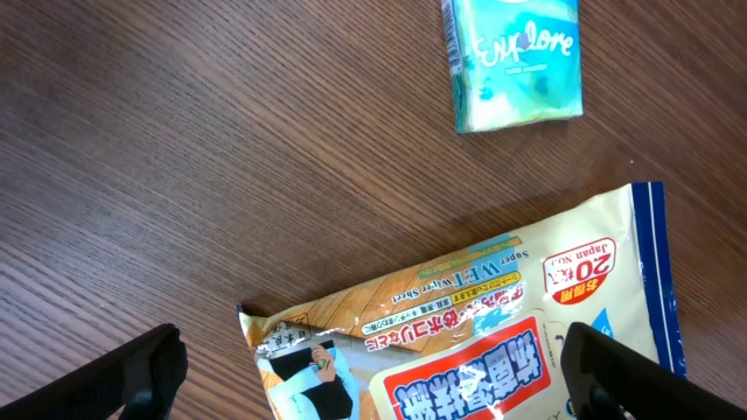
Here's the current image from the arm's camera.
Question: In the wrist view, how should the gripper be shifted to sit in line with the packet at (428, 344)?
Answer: 0.027 meters to the right, 0.066 meters down

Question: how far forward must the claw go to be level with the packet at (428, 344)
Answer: 0.065 meters

